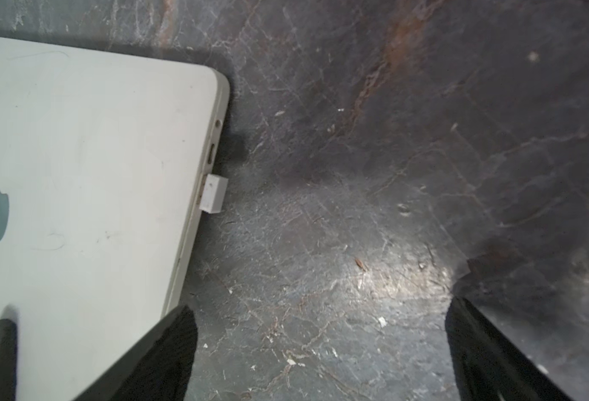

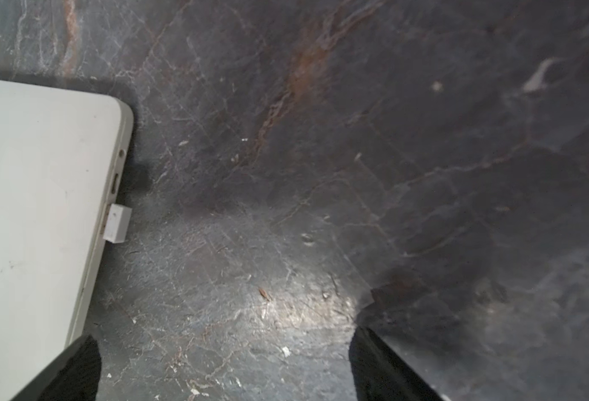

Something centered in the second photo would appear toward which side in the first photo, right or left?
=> right
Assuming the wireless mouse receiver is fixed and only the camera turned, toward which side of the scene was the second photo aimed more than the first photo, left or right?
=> right
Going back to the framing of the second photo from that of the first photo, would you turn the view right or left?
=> right
